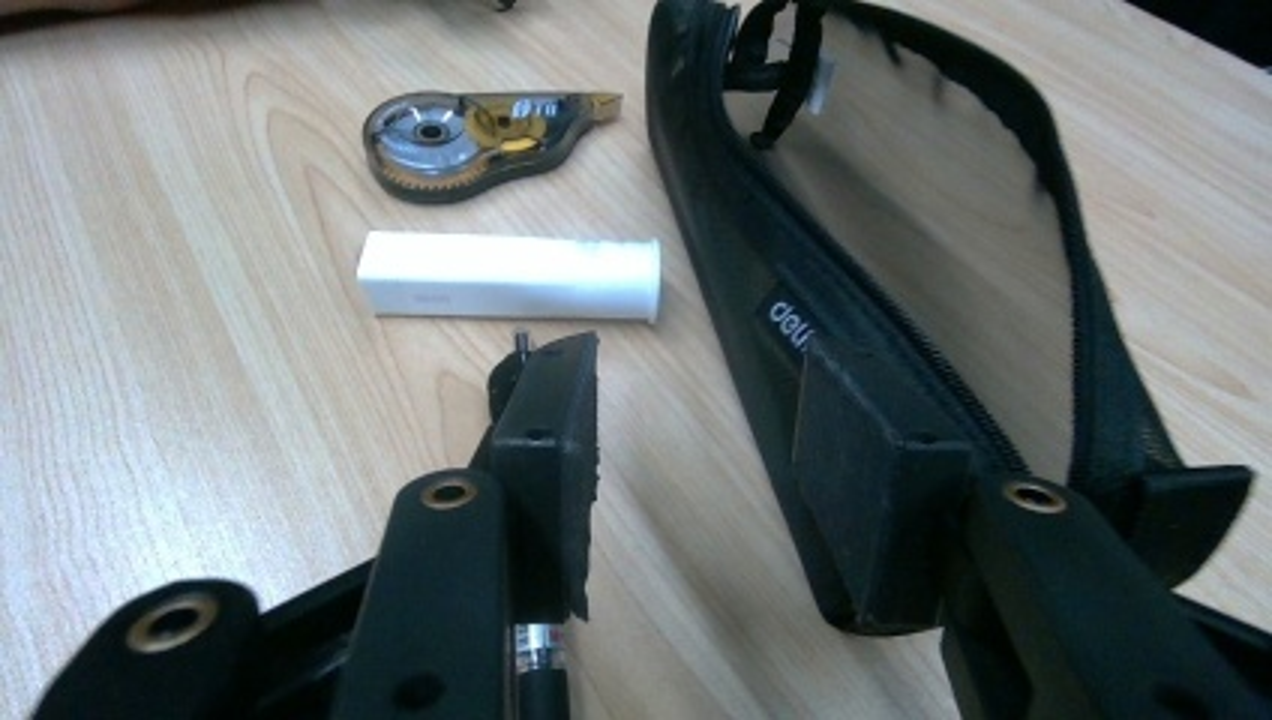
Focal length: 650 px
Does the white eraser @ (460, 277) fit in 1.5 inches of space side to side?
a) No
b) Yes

b)

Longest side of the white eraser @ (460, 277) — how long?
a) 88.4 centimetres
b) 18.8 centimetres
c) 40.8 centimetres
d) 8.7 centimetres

d)

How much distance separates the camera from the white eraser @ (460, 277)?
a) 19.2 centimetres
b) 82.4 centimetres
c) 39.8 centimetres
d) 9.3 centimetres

a)

